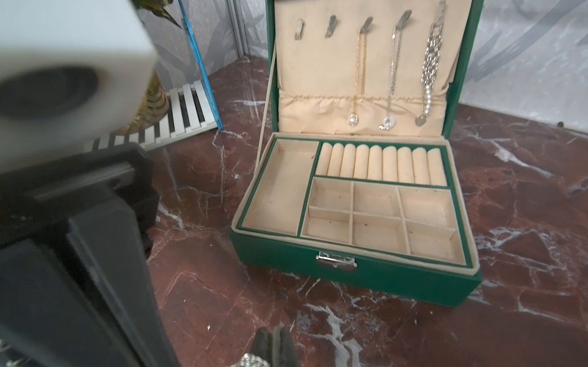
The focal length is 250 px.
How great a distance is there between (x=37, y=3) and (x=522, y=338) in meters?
0.344

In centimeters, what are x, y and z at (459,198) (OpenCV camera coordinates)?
(16.2, 1.5, 26.1)

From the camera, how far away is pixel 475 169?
371mm

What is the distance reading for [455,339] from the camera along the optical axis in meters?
0.234

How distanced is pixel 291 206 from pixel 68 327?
23.8 centimetres

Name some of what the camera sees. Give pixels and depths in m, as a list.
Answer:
- jewelry box [358,276]: 0.253 m
- table [537,242]: 0.292 m

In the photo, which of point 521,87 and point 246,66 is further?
point 246,66

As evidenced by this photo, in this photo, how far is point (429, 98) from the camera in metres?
0.323

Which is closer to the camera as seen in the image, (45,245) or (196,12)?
(45,245)

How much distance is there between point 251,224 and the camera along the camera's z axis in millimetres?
272

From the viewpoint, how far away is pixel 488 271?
27.4 cm

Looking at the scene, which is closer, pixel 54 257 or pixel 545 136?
pixel 54 257

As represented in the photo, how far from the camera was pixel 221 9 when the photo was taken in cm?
72.2

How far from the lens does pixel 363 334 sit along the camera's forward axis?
24.0cm

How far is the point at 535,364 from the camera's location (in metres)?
0.219

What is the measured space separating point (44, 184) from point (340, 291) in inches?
10.13

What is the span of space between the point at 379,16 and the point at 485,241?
27.2 centimetres

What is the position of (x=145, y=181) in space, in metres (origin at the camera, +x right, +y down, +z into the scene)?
(-0.077, -0.001, 0.121)
